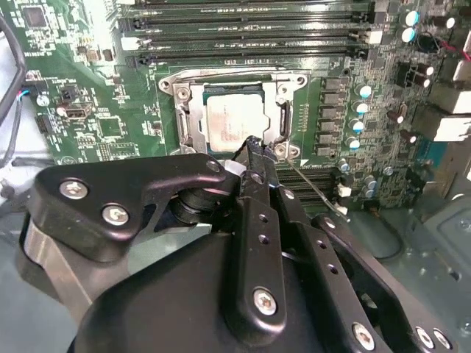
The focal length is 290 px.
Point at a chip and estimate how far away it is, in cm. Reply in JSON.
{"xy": [33, 14], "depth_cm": 17.7}
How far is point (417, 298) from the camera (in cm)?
19.1
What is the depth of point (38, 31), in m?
0.18
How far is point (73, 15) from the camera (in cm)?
17.8
